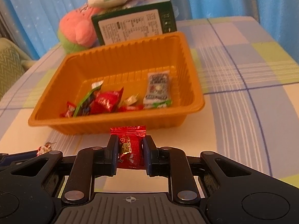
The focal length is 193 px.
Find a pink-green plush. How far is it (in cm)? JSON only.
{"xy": [77, 31], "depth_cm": 52.6}
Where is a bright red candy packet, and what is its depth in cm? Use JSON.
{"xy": [129, 147], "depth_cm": 13.4}
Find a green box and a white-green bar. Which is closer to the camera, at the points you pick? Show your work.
Green box: pixel (136, 25), depth ≈ 44.7 cm
White-green bar: pixel (157, 88), depth ≈ 32.8 cm
Compare the depths: 32.8 < 44.7
Closer: white-green bar
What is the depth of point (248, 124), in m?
0.246
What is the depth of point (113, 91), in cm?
33.4
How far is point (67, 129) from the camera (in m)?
0.304
